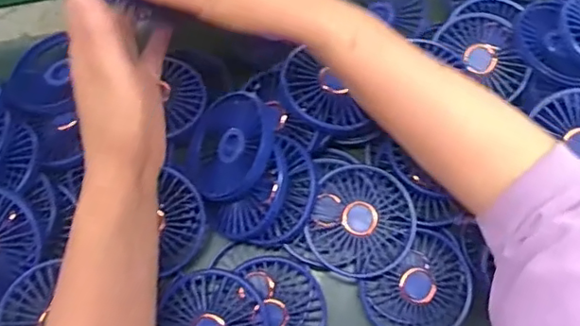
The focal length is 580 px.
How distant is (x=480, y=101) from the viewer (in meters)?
0.363

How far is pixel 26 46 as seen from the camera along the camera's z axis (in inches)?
20.98

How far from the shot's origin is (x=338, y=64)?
0.352m

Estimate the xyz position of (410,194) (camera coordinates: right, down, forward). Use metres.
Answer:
(0.098, 0.024, 0.464)

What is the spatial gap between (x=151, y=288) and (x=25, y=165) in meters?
0.158

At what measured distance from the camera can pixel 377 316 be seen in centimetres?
46.8

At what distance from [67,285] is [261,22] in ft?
0.682

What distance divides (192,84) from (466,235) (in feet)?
0.876

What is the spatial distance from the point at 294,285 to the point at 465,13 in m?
0.283

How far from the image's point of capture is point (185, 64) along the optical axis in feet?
1.666

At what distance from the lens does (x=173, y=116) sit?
49.3 cm

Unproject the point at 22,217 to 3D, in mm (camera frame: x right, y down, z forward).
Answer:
(-201, 40, 454)

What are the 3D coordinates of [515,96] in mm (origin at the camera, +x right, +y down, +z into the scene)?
(195, -58, 484)

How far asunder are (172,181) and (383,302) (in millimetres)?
194

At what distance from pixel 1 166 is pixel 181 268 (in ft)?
0.527

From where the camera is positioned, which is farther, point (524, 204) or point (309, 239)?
point (309, 239)

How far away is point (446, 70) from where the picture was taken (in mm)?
362

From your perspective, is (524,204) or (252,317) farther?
(252,317)

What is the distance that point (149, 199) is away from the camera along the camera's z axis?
39.2 cm

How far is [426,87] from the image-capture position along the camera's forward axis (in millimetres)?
364
